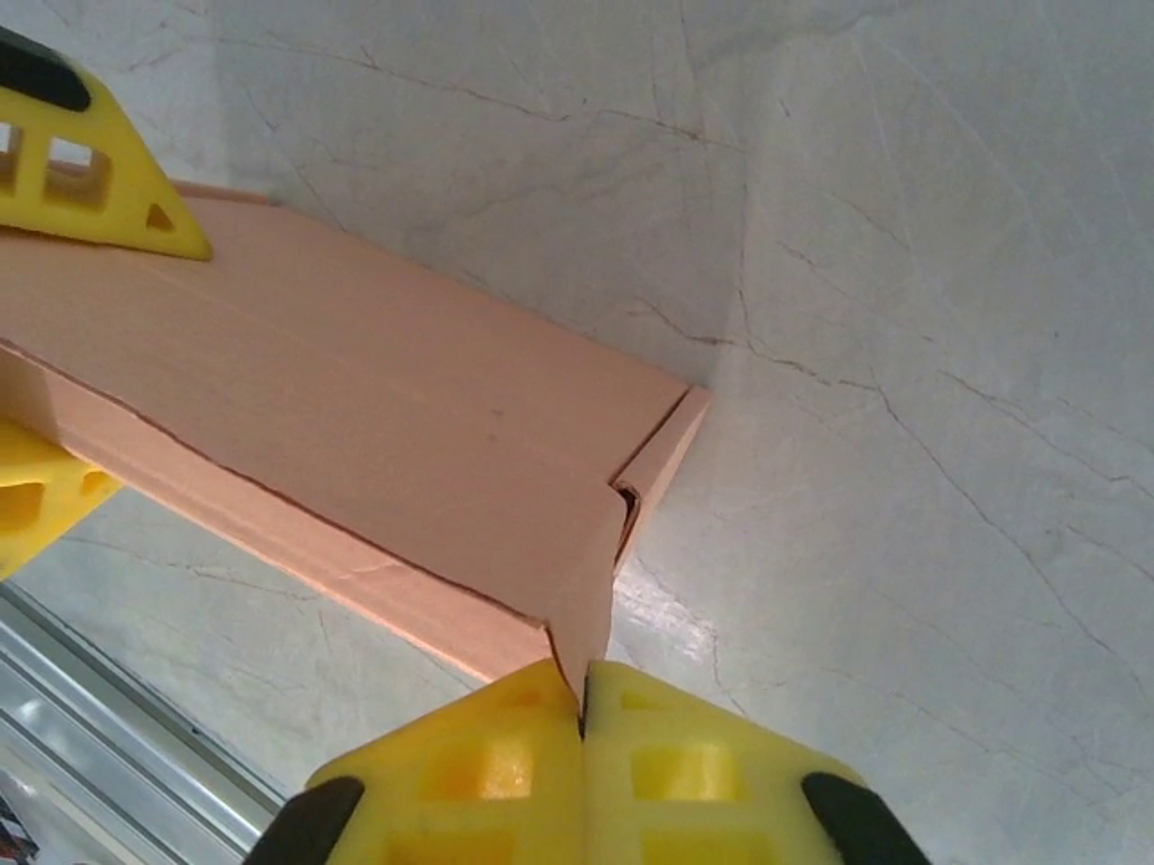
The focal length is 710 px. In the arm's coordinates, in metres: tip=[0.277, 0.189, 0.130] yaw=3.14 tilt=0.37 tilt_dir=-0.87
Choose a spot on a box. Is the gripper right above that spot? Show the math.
Box: at (363, 406)
Where the gripper would land: (676, 481)
Offset right in the picture ~ -0.039 m
Offset up in the picture ~ 0.036 m
Picture right, in the arm's axes = (cos(yaw), sin(yaw)) = (cos(3.14), sin(3.14)) = (-1.000, 0.002)
Picture up, in the arm's axes = (-sin(yaw), cos(yaw)) = (-0.002, -1.000)
Move = offset right * picture right + offset up * picture up = -0.039 * (-1.000, 0.002) + 0.036 * (-0.002, -1.000) = (0.039, -0.036) m
Target = tip + move = (0.277, 0.189) + (0.039, -0.036) = (0.316, 0.153) m
Distance to move = sqrt(0.039**2 + (-0.036)**2) = 0.053 m
Lined up (within 0.02 m)? 0.053 >= 0.02, so no
